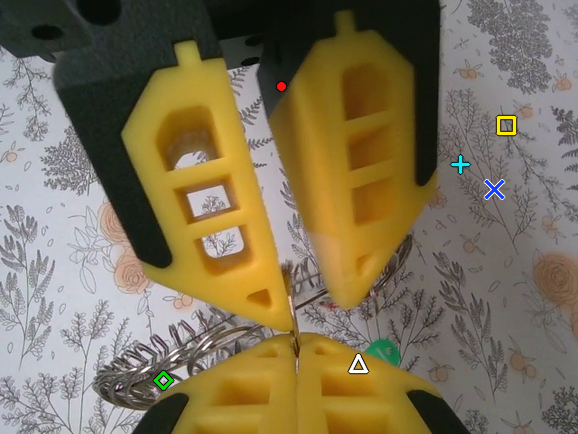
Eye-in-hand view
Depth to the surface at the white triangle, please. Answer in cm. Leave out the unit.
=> 7.3
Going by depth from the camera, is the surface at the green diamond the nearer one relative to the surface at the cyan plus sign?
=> yes
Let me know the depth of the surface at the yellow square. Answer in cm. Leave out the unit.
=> 31.8
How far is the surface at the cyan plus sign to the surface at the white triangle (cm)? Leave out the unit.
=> 27.4
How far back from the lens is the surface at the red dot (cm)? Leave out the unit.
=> 9.0
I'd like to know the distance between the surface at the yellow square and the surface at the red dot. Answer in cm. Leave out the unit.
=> 30.6
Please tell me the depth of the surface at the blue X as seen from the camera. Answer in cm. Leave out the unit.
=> 29.8
